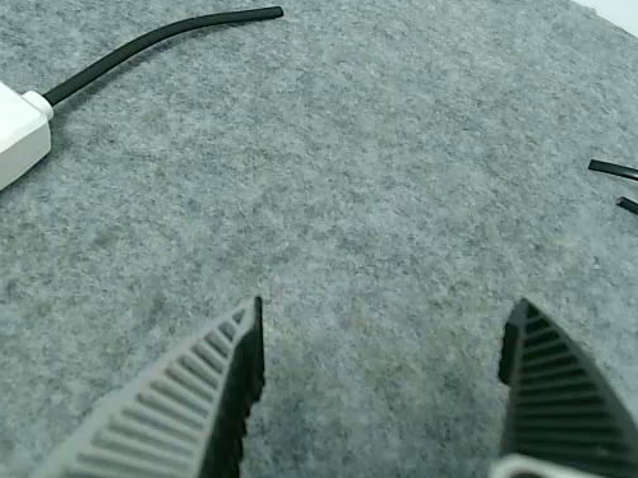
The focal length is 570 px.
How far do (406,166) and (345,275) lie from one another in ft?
0.21

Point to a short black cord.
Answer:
(160, 35)

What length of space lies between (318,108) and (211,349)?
0.16 m

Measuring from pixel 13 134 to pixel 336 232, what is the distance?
4.37 inches

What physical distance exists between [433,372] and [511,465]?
0.12 metres

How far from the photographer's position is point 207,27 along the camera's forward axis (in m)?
0.25

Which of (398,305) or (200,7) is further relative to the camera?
(200,7)

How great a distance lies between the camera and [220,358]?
10.5 cm

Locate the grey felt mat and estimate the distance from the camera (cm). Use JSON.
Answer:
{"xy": [401, 153], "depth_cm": 24.6}

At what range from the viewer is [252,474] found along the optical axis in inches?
6.45

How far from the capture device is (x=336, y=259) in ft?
0.68

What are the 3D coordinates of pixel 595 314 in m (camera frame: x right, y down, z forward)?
(0.111, 0.030, 0.234)

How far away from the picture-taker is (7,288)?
16.9 cm

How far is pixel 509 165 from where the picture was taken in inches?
10.42

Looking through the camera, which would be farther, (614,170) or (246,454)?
(614,170)

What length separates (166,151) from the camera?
8.27 inches

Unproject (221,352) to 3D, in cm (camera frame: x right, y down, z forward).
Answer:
(-1.8, 2.1, 10.8)

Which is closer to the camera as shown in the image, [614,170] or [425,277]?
[425,277]

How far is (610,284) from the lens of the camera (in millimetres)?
245
